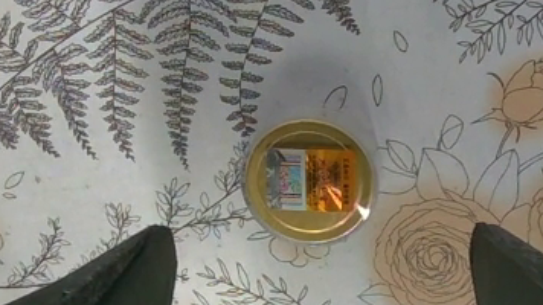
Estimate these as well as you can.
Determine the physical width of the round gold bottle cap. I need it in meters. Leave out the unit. 0.037
